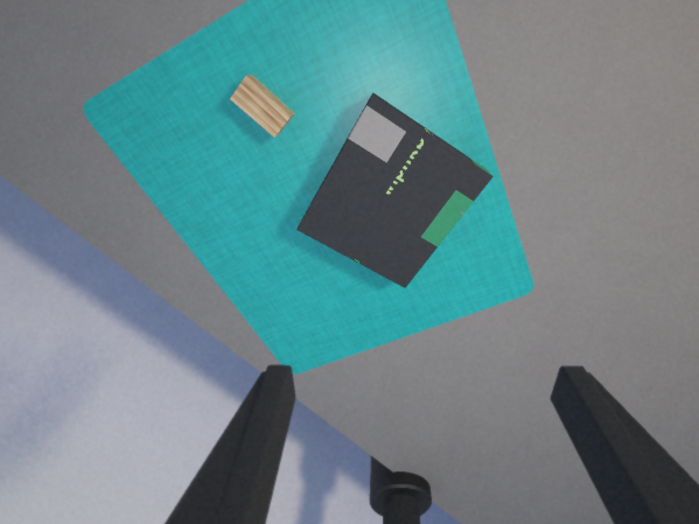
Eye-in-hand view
Question: Guess how far the box located at (392, 194) is from the lens. Roughly is fine.
Answer: ~30 cm

Question: Estimate, in the real 3D scene, the distance from the surface at (116, 389) to the block located at (261, 105). Roughly is fine.
Answer: ~50 cm

Question: Looking at this photo, what's the depth of the block located at (261, 105)? Roughly is fine.
Answer: ~29 cm

Question: Which is farther away in this picture, the surface at (313, 142) or the surface at (301, 427)?
Answer: the surface at (301, 427)

Question: So how far is the surface at (301, 427) from the box located at (392, 194)? Roughly is fine.
Answer: ~66 cm

Question: does the surface at (201, 295) sit further than 24 cm away from the lens
Return a boolean.
Answer: true

Question: is the surface at (116, 389) more distant from the lens than the surface at (343, 54)
Return a boolean.
Answer: true

